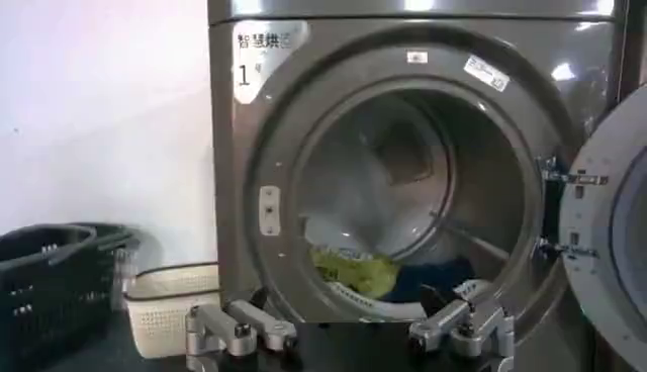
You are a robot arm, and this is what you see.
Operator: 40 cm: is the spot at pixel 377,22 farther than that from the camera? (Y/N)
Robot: N
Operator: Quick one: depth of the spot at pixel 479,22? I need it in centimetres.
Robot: It's 24.0 cm away.
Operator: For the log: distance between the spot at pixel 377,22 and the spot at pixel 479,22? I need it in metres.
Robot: They're about 0.075 m apart.
